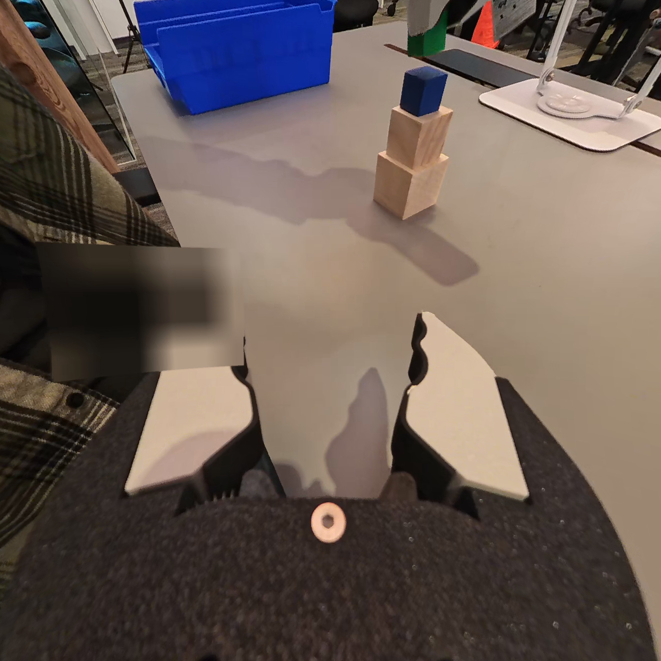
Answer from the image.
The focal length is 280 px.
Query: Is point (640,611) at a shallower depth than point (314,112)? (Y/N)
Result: Y
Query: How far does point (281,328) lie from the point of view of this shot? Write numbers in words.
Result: Twenty-three centimetres
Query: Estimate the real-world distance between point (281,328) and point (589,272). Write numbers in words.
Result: Twenty-nine centimetres
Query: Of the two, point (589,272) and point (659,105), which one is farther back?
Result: Point (659,105)
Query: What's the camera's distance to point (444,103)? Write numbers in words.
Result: Forty-six centimetres
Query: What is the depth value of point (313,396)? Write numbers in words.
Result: Twenty centimetres
